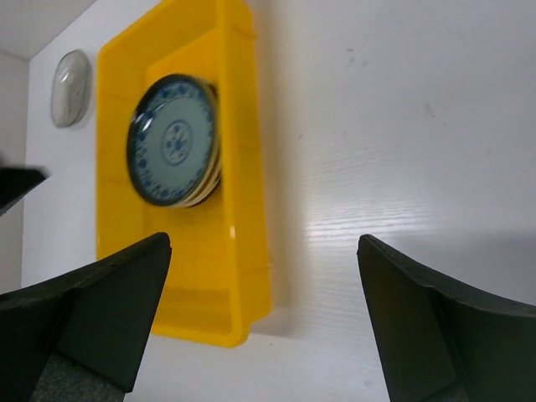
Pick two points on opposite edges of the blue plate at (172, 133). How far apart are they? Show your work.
Actual size ≈ 14.8 cm
Opposite edges: (164, 205), (178, 74)
Size in pixels = √((178 - 164)² + (205 - 74)²) = 132 px
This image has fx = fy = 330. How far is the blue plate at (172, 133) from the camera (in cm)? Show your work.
Distance = focal length · actual size / size in pixels = 330 · 14.8 / 132 = 37.0 cm
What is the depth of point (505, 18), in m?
0.23
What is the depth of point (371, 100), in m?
0.28
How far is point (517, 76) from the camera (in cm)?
22.5
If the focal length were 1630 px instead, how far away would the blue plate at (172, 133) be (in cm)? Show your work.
Distance = focal length · actual size / size in pixels = 1630 · 14.8 / 132 = 182.8 cm
